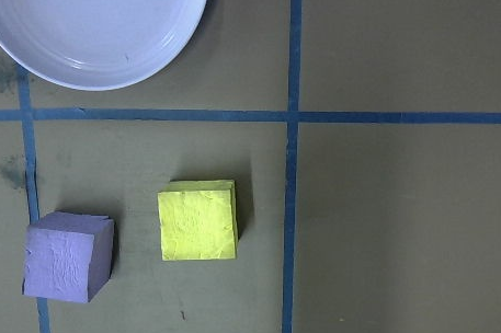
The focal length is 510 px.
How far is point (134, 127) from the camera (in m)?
0.46
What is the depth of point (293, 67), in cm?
44.9
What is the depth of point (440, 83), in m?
0.45
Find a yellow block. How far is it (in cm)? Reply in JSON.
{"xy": [196, 224], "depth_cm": 42.1}
